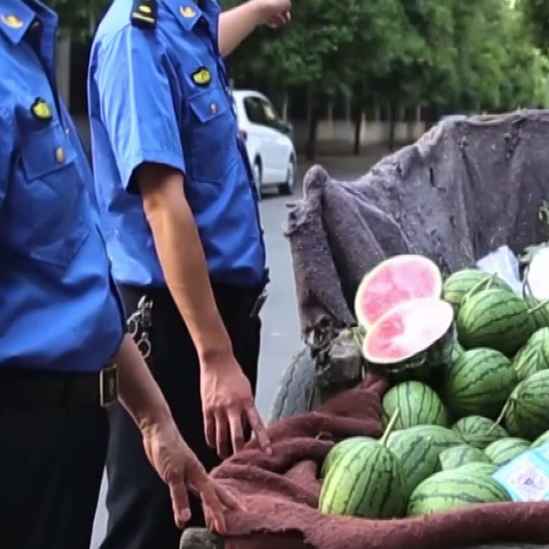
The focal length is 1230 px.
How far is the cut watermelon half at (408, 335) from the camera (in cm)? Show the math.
Edges: (363, 356), (451, 305)
True size ≈ 32.8 cm
Size in the image = √((451 - 363)² + (356 - 305)²) = 102 px
Depth = focal length × true size / size in the image = 1230 × 32.8 / 102 = 395.5 cm
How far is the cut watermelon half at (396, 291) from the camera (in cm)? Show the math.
Edges: (354, 311), (440, 271)
True size ≈ 33.1 cm
Size in the image = √((440 - 354)² + (311 - 271)²) = 95 px
Depth = focal length × true size / size in the image = 1230 × 33.1 / 95 = 428.6 cm
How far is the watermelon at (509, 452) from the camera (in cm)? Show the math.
Edges: (488, 460), (523, 439)
True size ≈ 11.3 cm
Size in the image = √((523 - 488)² + (460 - 439)²) = 41 px
Depth = focal length × true size / size in the image = 1230 × 11.3 / 41 = 339.0 cm
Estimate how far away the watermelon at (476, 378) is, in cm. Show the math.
Edges: (445, 381), (517, 381)
True size ≈ 22.9 cm
Size in the image = 517 - 445 = 72 px
Depth = focal length × true size / size in the image = 1230 × 22.9 / 72 = 391.2 cm
